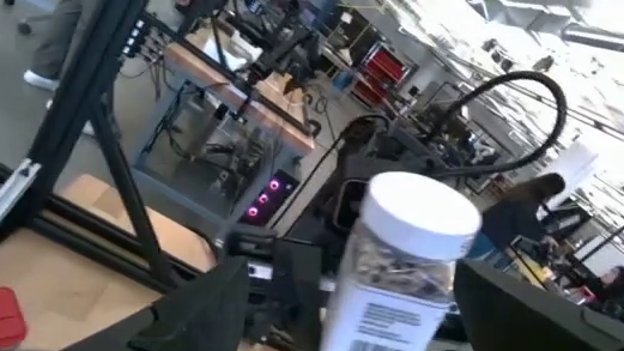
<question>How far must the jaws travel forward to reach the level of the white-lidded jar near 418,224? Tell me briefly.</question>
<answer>Roughly 3.9 centimetres.</answer>
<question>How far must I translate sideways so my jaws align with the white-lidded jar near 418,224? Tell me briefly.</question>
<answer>That's 2.7 centimetres right.</answer>
